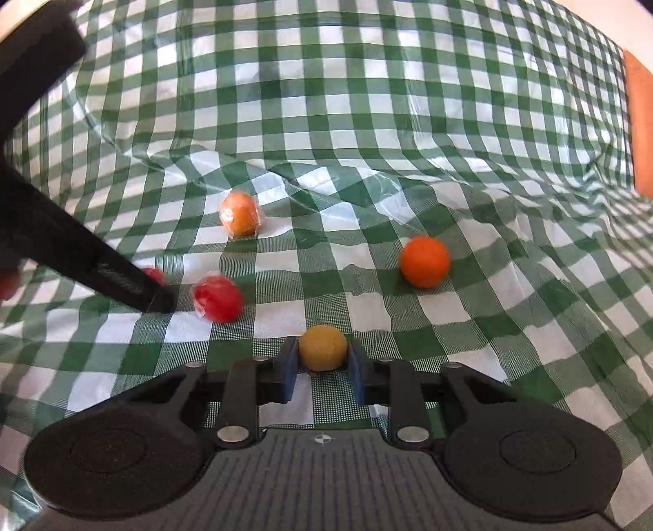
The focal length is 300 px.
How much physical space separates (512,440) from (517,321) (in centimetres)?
15.5

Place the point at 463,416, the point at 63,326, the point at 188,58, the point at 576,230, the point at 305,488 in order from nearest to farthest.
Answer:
1. the point at 305,488
2. the point at 463,416
3. the point at 63,326
4. the point at 576,230
5. the point at 188,58

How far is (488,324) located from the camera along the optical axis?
180mm

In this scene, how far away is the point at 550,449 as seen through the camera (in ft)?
0.14

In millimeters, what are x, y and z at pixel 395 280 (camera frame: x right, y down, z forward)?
(52, 4, 218)

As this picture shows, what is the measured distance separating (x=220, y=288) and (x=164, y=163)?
0.791 feet

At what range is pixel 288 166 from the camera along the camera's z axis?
0.31 meters

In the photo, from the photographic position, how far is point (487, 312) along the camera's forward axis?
0.618 ft

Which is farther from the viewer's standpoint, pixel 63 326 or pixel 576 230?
pixel 576 230

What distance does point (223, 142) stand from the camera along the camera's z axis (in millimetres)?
356

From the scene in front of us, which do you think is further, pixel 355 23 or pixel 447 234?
pixel 355 23

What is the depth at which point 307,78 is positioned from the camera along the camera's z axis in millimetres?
360

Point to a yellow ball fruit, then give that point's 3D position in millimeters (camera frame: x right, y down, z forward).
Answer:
[323,347], at (-1, 32, 133)

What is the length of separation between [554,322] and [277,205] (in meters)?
0.26

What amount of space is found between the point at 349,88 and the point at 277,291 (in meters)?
0.32

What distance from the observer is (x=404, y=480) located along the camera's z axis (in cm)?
4.4

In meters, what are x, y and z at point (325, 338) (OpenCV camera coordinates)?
(0.000, 0.029, 0.135)

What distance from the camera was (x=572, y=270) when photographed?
20.4 centimetres
